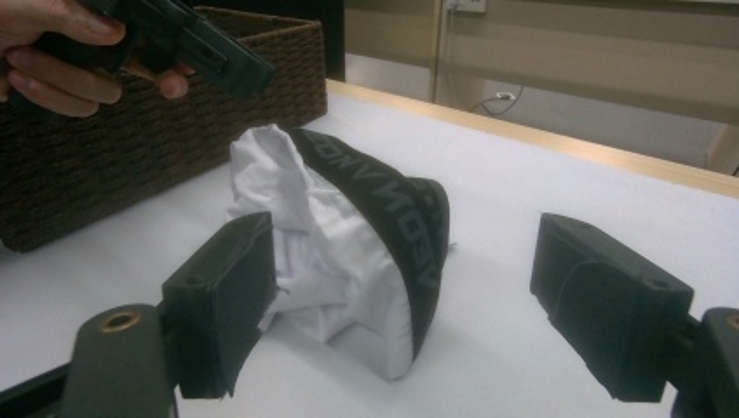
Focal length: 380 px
What is the depth value of the surface at (133, 279)? Tell me briefly.
0.288 meters or so.
The surface at (183, 35) vs the surface at (63, 176): is the first one farther from the camera?
Nope.
Tell me the distance between the camera and the surface at (410, 347). Answer in a sentence.
That's 0.213 meters.
Is the surface at (63, 227) nearer than 0.1 meters to the camera or not?
Nope.
Tell me the distance between the camera and the surface at (27, 305). Answer in a sentence.
It's 0.270 meters away.
0.2 meters — is the surface at (501, 222) closer than that to the camera?
Nope.
In the actual world, the surface at (63, 227) is how far from the surface at (63, 176)? Tell me briefly.
Close to 0.045 meters.
